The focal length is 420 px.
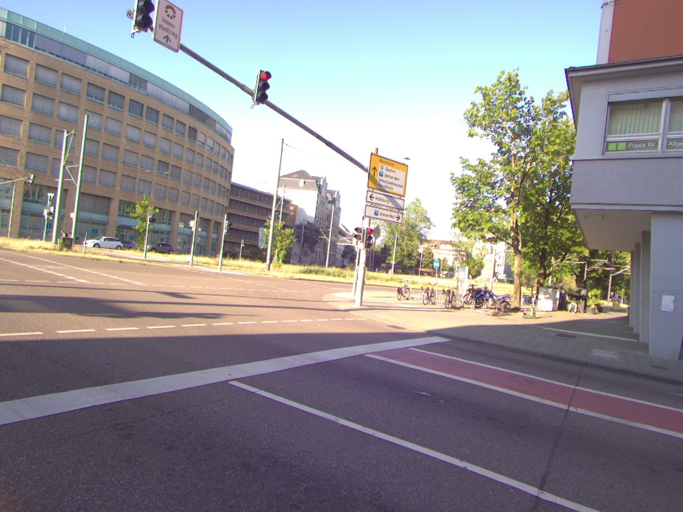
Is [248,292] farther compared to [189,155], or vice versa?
[189,155]

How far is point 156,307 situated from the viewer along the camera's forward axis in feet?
32.7

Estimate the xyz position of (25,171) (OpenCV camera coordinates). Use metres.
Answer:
(-38.50, -9.92, 53.64)

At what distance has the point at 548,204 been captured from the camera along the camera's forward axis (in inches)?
1287

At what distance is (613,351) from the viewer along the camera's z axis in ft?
38.6

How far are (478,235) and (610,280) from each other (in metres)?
66.7

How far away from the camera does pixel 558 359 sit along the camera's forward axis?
33.4ft

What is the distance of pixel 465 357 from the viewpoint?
889 cm

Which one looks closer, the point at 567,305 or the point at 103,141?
the point at 567,305

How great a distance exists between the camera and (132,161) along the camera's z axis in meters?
63.7

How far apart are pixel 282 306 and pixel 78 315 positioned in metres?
6.52

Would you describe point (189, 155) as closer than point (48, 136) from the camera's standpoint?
No

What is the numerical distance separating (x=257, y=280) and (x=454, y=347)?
644 inches

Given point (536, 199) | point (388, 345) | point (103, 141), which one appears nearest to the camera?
point (388, 345)

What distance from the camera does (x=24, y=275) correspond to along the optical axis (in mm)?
12649

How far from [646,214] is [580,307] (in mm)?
23361

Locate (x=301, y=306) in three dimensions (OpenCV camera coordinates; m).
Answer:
(-1.37, 1.70, 14.59)

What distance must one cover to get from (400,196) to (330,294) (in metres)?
6.95

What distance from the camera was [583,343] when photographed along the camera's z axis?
12956 millimetres

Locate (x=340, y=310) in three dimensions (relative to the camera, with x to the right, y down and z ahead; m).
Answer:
(-0.01, 1.93, 15.27)

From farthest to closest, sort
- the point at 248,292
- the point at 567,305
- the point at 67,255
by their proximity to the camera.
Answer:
the point at 567,305
the point at 67,255
the point at 248,292

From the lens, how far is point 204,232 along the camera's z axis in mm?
81095

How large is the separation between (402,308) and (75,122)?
5705cm
